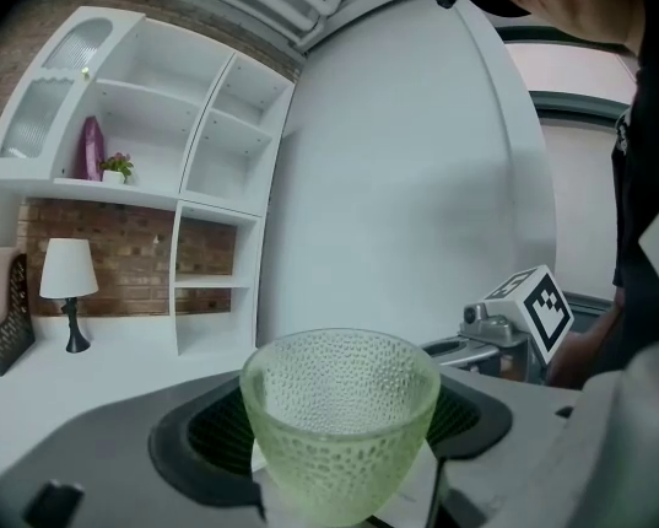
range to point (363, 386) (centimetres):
10.6
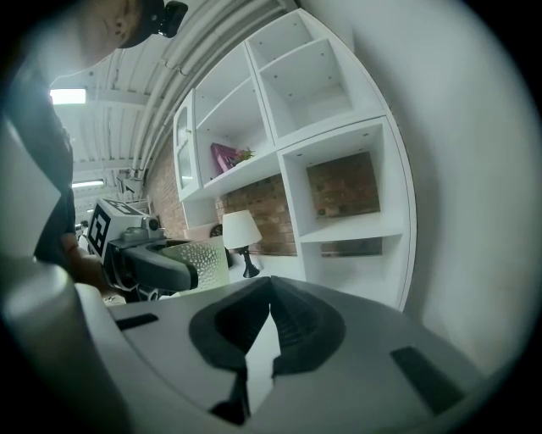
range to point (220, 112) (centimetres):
46.1
